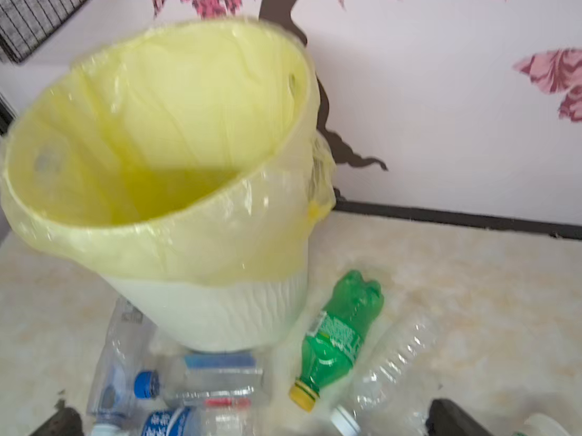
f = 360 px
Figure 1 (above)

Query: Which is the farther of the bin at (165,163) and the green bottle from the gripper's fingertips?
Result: The bin.
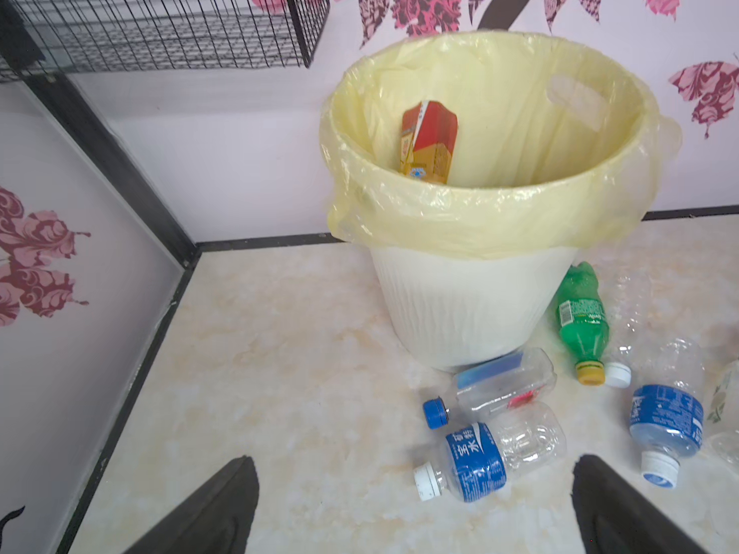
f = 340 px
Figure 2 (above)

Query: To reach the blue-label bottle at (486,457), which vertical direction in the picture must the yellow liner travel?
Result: Down.
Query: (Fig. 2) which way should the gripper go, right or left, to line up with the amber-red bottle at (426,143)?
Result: Right.
